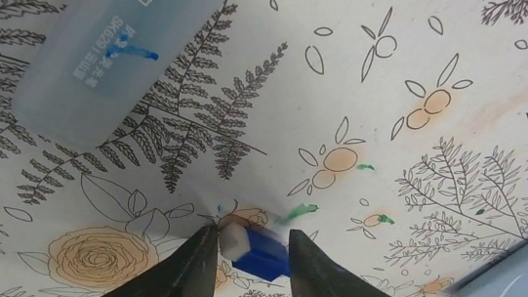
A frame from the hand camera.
Should a rope on the light-blue marker near (126,30) be pulled rightwards to centre it in the frame? Yes
Would a gripper nudging the light-blue marker near (126,30) straight to the image's closest side edge push it left or right? Left
In a depth map where nearer surfaces are rendered brighter, which of the light-blue marker near (126,30) or the dark blue cap near (265,256) would appear brighter? The light-blue marker
